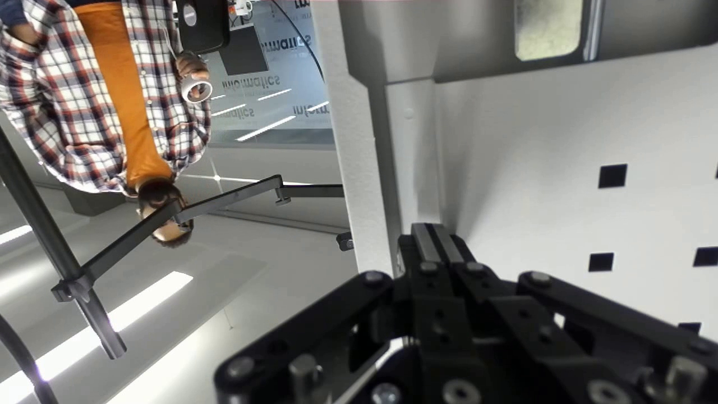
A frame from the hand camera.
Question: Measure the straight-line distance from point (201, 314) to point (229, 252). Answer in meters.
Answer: roughly 0.841 meters

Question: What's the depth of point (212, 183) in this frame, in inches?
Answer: roughly 191.5 inches

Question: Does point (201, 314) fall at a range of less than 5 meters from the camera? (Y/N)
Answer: Y

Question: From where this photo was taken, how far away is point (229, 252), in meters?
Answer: roughly 3.228 meters

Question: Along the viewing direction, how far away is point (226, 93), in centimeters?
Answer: roughly 410.4 centimeters

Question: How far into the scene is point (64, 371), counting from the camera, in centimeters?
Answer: roughly 213.7 centimeters

